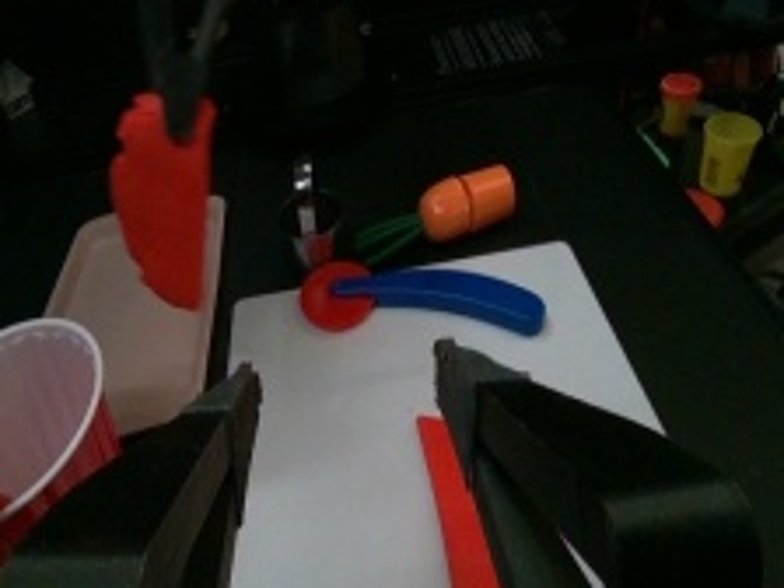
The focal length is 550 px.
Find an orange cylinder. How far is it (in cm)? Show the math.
Position in the image: (460, 197)
Endpoints: (420, 218), (516, 186)
Size in pixels = sqrt((516 - 420)^2 + (218 - 186)^2) = 101 px
Real size: about 9.3 cm
Distance from the camera = focal length * real size / size in pixels = 550 * 9.3 / 101 = 50.6 cm
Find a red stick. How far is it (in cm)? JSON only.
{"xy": [460, 526], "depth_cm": 32.8}
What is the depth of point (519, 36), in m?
0.85
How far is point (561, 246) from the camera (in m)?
0.48
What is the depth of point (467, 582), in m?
0.31
